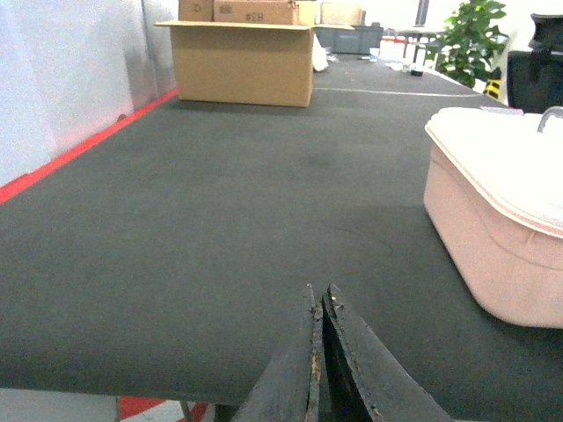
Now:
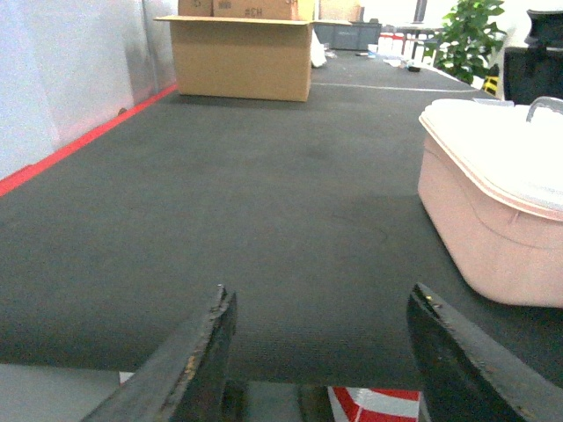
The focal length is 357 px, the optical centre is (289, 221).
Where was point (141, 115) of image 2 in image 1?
[140, 121]
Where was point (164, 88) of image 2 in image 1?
[164, 93]
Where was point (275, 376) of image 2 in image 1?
hidden
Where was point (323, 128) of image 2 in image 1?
[325, 135]
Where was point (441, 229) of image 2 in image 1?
[448, 243]
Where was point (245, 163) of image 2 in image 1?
[246, 171]
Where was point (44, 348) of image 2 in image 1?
[33, 373]
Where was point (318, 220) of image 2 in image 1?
[320, 232]
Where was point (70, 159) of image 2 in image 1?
[67, 167]
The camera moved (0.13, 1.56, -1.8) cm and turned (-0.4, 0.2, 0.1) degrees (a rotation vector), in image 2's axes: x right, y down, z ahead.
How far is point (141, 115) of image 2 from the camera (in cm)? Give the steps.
Same point in image 1: (140, 121)
Lens distortion: small
With the camera's turn undone = (140, 121) rotated by (0.4, -0.2, -0.1) degrees = (138, 118)
Shift in x = 138 - 141 = -3 px, too small to triangulate
Depth ≈ 101.5 cm
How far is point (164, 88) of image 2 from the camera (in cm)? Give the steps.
Same point in image 1: (164, 93)
Lens distortion: small
With the camera's turn undone = (164, 93) rotated by (0.4, -0.2, -0.1) degrees = (162, 90)
Shift in x = 162 - 164 = -2 px, too small to triangulate
Depth ≈ 135.2 cm
